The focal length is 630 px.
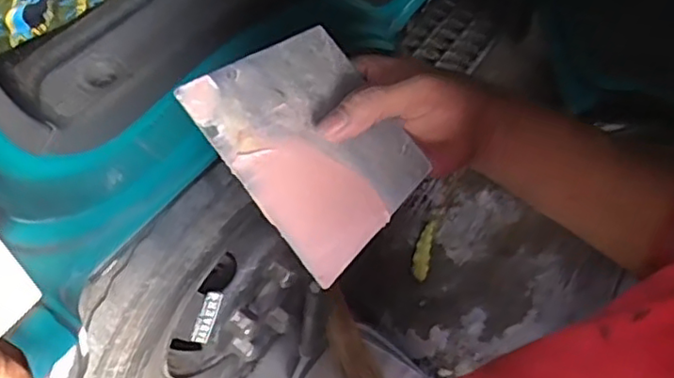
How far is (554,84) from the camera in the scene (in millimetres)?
1252

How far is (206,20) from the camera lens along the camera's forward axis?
2.192ft

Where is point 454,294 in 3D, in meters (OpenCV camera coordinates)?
(0.307, 0.277, 1.640)

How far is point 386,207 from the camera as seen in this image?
373 mm

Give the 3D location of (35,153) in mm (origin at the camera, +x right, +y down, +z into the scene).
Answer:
(-259, -30, 539)

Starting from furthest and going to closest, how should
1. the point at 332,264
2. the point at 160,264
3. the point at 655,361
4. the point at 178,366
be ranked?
the point at 178,366 > the point at 160,264 > the point at 332,264 > the point at 655,361

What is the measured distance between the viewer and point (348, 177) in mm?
376

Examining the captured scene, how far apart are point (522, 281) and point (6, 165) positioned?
1.410 meters

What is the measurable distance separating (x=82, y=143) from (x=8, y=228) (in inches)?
5.43

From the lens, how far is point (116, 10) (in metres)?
0.663

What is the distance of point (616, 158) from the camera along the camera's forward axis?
1.345 feet

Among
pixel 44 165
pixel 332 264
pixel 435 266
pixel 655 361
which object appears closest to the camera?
pixel 655 361

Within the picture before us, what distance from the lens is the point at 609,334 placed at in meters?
0.337

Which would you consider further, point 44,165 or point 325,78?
point 44,165

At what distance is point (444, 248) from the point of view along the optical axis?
1672 millimetres

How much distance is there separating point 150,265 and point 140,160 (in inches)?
9.08

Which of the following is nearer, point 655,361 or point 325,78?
point 655,361

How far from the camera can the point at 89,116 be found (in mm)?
583

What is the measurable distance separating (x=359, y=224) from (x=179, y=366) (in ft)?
3.034

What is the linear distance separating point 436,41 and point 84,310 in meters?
0.942

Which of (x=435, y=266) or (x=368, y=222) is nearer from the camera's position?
(x=368, y=222)

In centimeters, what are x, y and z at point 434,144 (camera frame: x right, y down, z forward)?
(6.1, -2.8, 39.6)

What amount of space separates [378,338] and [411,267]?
245 millimetres
